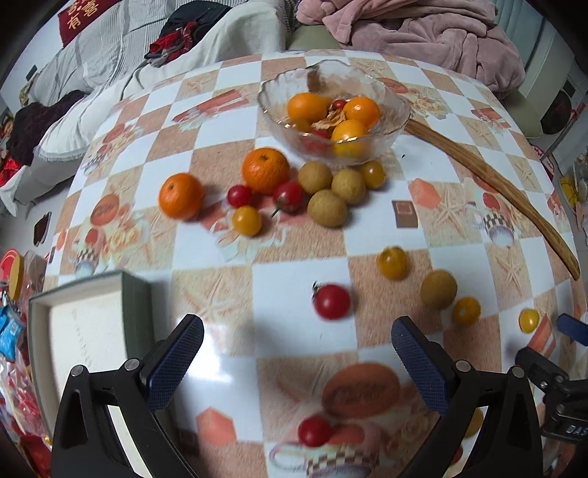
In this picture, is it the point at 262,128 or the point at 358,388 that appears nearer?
the point at 358,388

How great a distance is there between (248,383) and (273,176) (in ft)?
0.47

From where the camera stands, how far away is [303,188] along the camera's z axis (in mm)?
160

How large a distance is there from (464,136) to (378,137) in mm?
179

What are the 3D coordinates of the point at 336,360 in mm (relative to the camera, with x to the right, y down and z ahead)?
(26, 70, 131)

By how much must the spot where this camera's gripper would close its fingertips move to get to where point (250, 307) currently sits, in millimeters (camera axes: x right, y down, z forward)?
(-31, 3, 16)

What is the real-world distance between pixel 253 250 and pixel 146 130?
25.0cm

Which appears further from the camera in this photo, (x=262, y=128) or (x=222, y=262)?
(x=262, y=128)

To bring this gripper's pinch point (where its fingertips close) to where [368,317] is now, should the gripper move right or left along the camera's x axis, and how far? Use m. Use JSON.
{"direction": "right", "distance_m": 0.048}

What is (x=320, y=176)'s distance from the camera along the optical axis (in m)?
0.15

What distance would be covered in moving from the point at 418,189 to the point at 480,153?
0.445 feet

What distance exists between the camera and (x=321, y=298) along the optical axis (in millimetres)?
130

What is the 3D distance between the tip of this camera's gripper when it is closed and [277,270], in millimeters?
35

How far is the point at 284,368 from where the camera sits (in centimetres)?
13.1

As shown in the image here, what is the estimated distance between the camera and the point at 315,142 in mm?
142

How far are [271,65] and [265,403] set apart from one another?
39.3 cm

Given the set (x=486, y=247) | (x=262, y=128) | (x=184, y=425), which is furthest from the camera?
(x=262, y=128)

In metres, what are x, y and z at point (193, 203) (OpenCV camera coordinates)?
(-0.078, -0.036, 0.156)

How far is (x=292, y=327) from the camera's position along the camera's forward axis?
0.14m

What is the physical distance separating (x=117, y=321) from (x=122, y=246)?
7.1 cm

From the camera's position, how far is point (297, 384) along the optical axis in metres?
0.13

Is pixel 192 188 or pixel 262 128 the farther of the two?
pixel 262 128

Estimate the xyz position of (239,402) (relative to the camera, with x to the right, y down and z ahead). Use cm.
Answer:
(-3.8, 10.0, 12.4)

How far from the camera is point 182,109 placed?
0.23 metres

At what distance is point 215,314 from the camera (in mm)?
145

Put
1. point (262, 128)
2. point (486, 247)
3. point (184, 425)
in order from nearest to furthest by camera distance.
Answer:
point (184, 425)
point (486, 247)
point (262, 128)

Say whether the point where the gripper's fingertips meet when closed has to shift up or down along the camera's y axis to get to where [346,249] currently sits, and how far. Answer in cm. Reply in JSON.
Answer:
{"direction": "up", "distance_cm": 3.6}
